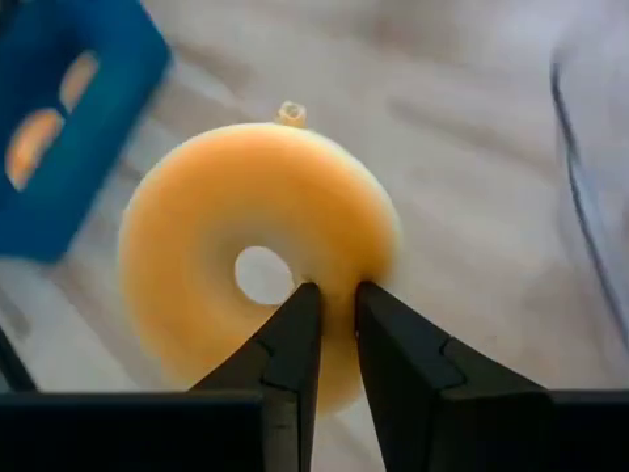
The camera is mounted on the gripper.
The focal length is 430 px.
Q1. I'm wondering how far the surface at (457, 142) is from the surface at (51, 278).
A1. approx 355 mm

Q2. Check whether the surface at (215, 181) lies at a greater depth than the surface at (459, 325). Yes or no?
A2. no

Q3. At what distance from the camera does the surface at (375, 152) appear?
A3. It's about 288 mm away.

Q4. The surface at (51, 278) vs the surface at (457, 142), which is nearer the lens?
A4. Closer: the surface at (457, 142)

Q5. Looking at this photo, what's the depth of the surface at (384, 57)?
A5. 313 mm.

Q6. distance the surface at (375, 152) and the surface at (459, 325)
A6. Just about 124 mm.

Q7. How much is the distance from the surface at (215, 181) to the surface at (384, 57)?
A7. 251 mm or so.

